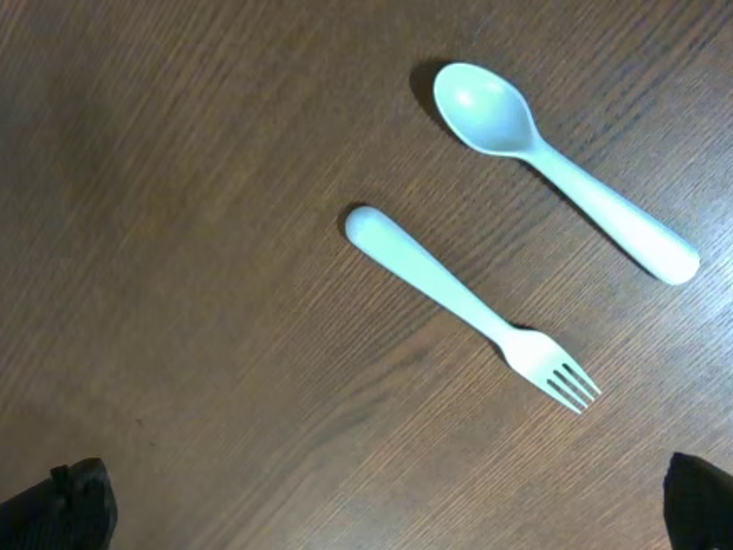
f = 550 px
**Question:** lateral delta fingertips to the white spoon @ (482,104)
(Unit: millimetres)
**Answer:** 50 right

**Question:** To aim the TCP right at the white spoon @ (482,104), is that up or down in the image?
**Answer:** up

**Question:** Work out how far the gripper fingertips are from the white fork @ (534,352). (Unit: millimetres) Digits only.
**Answer:** 215

**Question:** How much does the wrist need to advance for the fingertips to be even with the white spoon @ (482,104), in millimetres? Digits only.
**Answer:** 199

